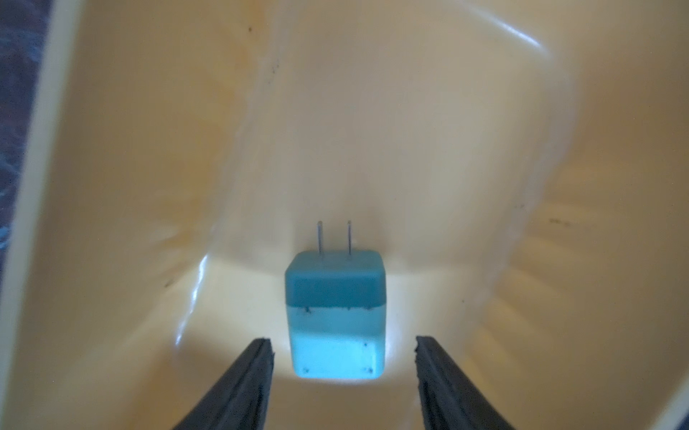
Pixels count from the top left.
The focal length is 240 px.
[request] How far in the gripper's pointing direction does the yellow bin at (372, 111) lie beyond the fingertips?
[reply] around 5.2cm
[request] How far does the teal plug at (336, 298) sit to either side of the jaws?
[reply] left by 0.3cm
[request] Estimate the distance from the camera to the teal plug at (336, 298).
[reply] around 9.4cm
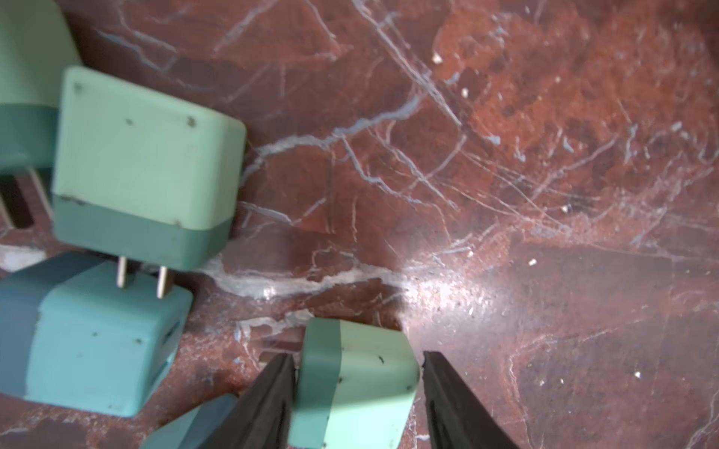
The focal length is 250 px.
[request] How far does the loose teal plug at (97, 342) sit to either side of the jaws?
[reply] left by 8.2cm
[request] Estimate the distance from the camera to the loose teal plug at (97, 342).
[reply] around 7.9cm
